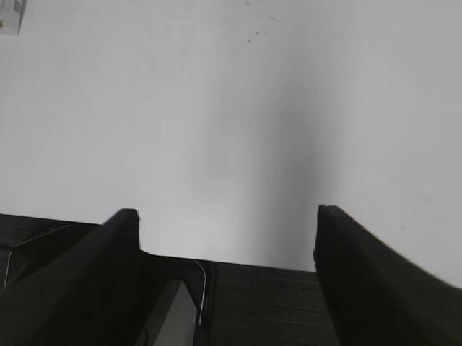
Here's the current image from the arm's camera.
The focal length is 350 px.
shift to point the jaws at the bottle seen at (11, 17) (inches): 8 to the left, 2 up
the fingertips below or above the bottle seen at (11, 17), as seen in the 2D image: below
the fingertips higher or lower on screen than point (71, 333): higher
